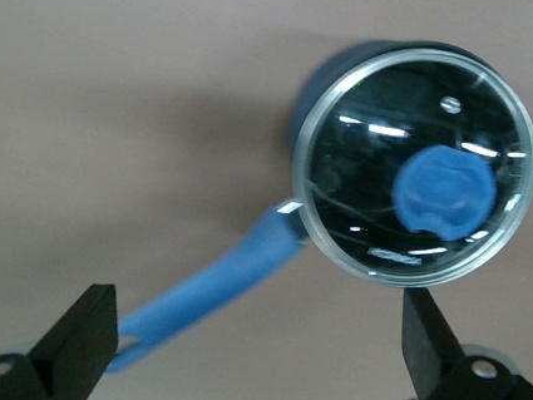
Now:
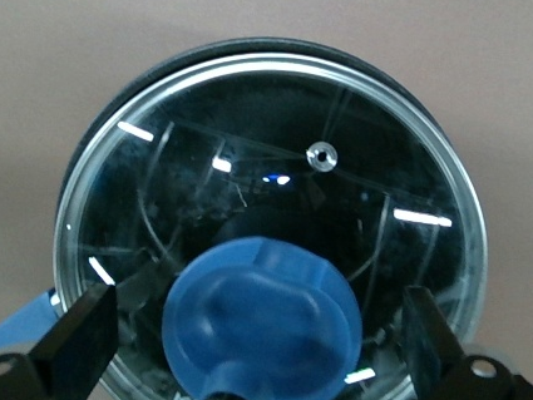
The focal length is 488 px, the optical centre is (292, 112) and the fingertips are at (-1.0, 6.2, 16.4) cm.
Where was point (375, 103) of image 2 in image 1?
[474, 73]
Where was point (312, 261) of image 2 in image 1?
[464, 154]
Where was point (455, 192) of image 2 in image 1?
[517, 119]
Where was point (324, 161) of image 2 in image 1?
[453, 107]
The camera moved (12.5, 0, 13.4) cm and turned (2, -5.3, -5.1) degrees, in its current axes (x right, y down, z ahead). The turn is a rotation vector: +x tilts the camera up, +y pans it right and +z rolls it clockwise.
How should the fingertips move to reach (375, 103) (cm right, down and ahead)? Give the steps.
Same point in image 1: (474, 73)
Lens distortion: small
Without the rotation = (474, 73) rotated by (-2, 5.3, 5.1) degrees = (529, 108)
Parallax in x = 529 - 375 = 154 px
Pixels from centre = 529 - 292 = 237 px
Depth = (focal length * move right - pixels from centre * move ahead) / parallax = (488 * 12.5 - 237 * 13.4) / 154 = (6100 - 3175.8) / 154 = 2924.2 / 154 = 19.0 cm
Right of the camera = (x - centre x) * depth / focal length = (375 - 292) * 19.0 / 488 = 3.2 cm
Down from the camera = (y - centre y) * depth / focal length = (103 - 112) * 19.0 / 488 = -0.4 cm
From the fingertips = (right, down, depth) - fingertips = (3.2, -0.4, 19.0) - (-1.0, 6.2, 16.4) = (4.2, -6.6, 2.6) cm
Between the fingers? no
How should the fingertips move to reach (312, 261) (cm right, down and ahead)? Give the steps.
Same point in image 1: (464, 154)
Lens distortion: small
Without the rotation = (464, 154) rotated by (-2, 5.3, 5.1) degrees = (512, 191)
Parallax in x = 512 - 312 = 200 px
Pixels from centre = 512 - 292 = 220 px
Depth = (focal length * move right - pixels from centre * move ahead) / parallax = (488 * 12.5 - 220 * 13.4) / 200 = (6100 - 2948) / 200 = 3152 / 200 = 15.8 cm
Right of the camera = (x - centre x) * depth / focal length = (312 - 292) * 15.8 / 488 = 0.6 cm
Down from the camera = (y - centre y) * depth / focal length = (261 - 112) * 15.8 / 488 = 4.8 cm
From the fingertips = (right, down, depth) - fingertips = (0.6, 4.8, 15.8) - (-1.0, 6.2, 16.4) = (1.6, -1.4, -0.6) cm
Between the fingers? maybe
